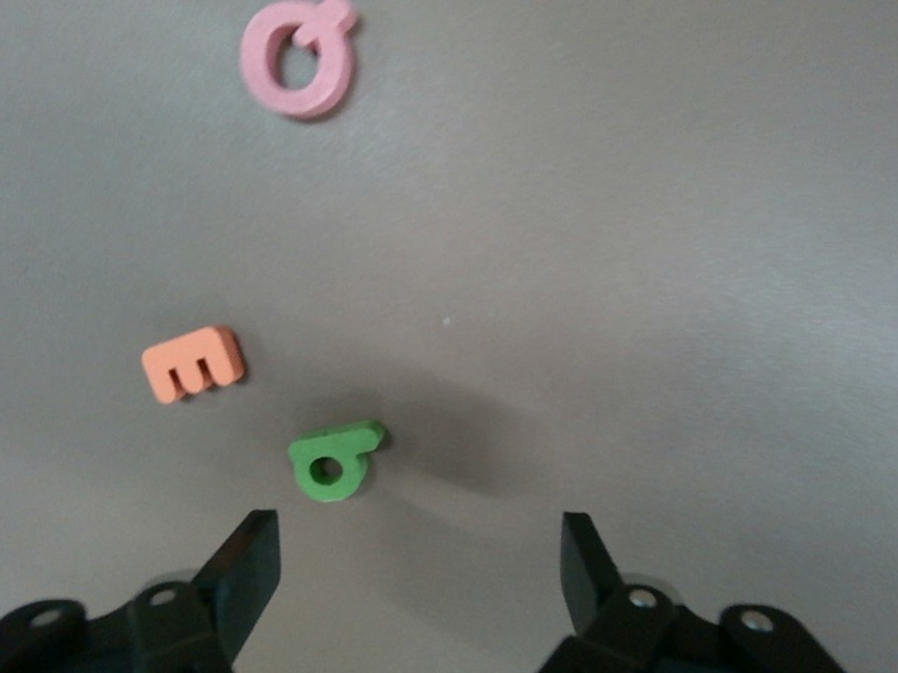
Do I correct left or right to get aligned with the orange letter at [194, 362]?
Left

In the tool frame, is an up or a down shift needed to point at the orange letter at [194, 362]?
Up

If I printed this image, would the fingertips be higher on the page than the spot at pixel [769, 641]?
Yes

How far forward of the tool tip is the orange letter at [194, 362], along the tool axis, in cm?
2.6 cm

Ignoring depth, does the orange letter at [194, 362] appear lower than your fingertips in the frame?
No

